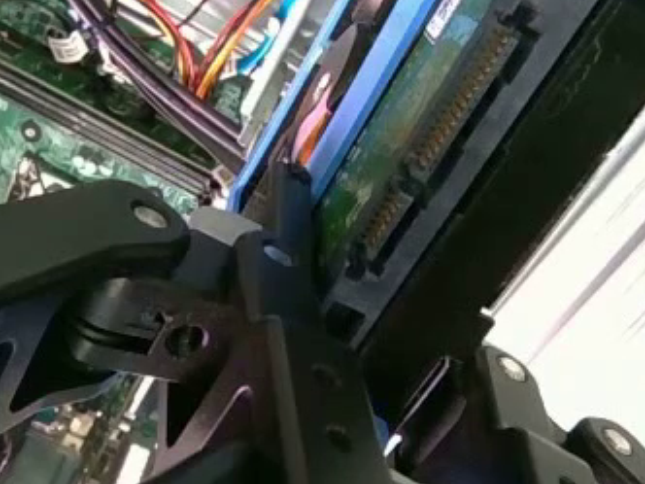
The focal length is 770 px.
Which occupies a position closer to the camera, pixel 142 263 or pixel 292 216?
pixel 142 263

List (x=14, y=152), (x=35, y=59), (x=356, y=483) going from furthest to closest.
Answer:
1. (x=14, y=152)
2. (x=35, y=59)
3. (x=356, y=483)

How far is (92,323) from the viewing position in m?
0.10

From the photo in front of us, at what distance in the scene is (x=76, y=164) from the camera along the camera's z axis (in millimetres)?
420

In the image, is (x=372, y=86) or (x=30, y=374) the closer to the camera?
(x=30, y=374)

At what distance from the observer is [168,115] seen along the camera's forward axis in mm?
350

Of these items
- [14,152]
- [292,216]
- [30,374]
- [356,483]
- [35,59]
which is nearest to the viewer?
[356,483]

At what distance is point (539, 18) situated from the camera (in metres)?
0.10

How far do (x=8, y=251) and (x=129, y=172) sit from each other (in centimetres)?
34.7

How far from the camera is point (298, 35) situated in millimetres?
263

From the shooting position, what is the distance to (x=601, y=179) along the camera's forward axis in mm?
436

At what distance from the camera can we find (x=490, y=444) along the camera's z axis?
0.11 m

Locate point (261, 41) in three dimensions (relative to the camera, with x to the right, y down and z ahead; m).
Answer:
(-0.028, -0.089, 0.348)

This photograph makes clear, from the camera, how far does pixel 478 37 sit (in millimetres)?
110

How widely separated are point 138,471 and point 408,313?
40.9 cm

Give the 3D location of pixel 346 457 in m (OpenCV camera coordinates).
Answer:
(0.003, 0.023, 0.080)

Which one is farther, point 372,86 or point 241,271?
point 372,86

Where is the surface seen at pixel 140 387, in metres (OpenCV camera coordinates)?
(-0.099, 0.079, 0.411)

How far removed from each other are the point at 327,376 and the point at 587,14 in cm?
5.8

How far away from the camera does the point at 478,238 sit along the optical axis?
0.12 meters

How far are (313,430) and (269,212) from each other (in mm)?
62

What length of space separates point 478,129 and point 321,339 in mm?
38
